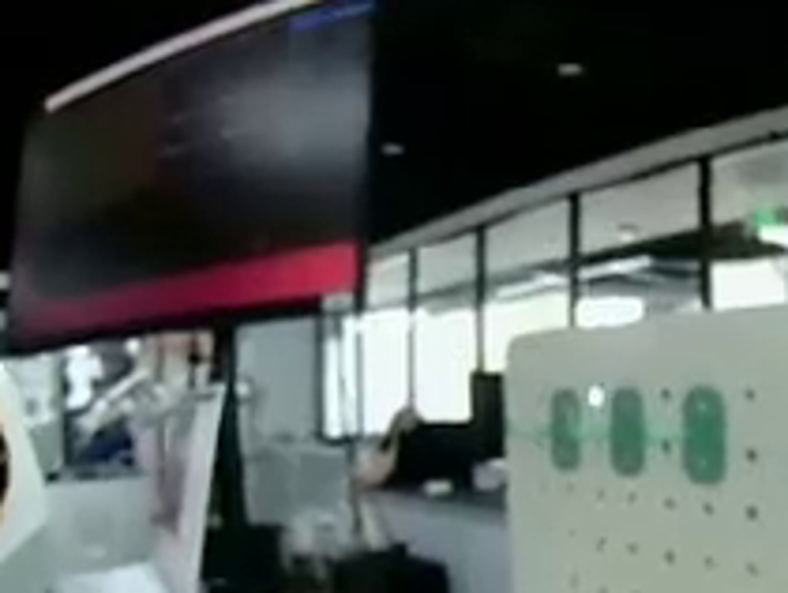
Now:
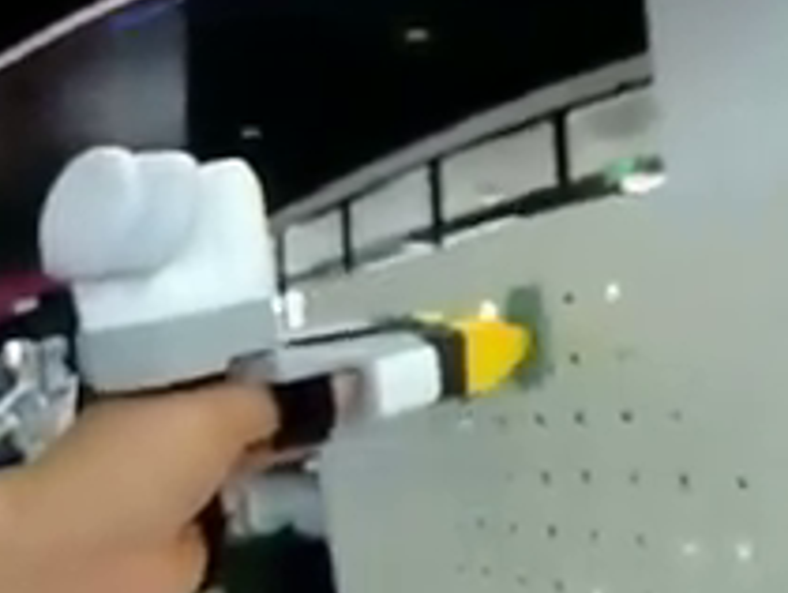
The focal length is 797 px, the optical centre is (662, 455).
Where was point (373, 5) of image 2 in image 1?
[526, 35]
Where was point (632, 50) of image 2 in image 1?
[785, 100]
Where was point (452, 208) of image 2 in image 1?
[590, 243]
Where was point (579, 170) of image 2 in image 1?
[722, 216]
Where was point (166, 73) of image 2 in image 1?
[348, 80]
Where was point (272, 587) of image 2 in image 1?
out of view
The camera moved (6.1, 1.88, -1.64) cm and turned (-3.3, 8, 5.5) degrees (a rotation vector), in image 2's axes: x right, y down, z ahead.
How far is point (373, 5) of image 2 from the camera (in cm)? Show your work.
In image 1: (526, 35)
Lens distortion: too large to triangulate
Depth by eye ≈ 283.8 cm
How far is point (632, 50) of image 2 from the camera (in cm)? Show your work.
In image 1: (785, 100)
Lens distortion: too large to triangulate
Depth by eye ≈ 349.4 cm
